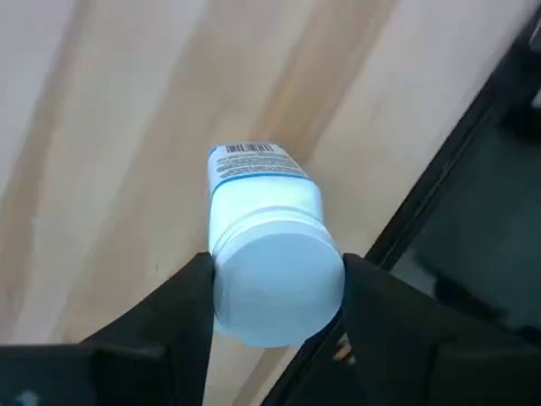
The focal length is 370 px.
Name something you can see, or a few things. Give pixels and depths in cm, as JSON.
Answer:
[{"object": "white medicine bottle", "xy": [264, 203], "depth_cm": 10.4}]

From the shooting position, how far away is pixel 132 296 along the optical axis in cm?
18.7

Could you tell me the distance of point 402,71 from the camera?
17.7cm

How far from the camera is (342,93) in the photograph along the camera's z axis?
0.572ft

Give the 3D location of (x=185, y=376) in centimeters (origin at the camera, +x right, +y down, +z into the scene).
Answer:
(-1.7, 3.4, 7.0)

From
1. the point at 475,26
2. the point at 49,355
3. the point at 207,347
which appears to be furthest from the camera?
the point at 475,26

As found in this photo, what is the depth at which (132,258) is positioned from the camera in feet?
0.590

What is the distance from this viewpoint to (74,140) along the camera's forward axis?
15.5 centimetres

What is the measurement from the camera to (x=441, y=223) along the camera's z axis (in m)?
0.205

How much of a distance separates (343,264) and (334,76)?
10.3cm

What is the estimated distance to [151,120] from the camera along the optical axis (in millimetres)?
159

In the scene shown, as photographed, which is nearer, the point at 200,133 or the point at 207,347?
the point at 207,347

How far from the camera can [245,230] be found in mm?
93

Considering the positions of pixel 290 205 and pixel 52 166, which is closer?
pixel 290 205

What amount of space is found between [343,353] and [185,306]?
181 millimetres

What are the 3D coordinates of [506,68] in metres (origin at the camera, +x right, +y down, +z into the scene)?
(0.112, -0.064, 0.181)

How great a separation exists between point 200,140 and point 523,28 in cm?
16.0

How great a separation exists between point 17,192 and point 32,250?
1.18 inches
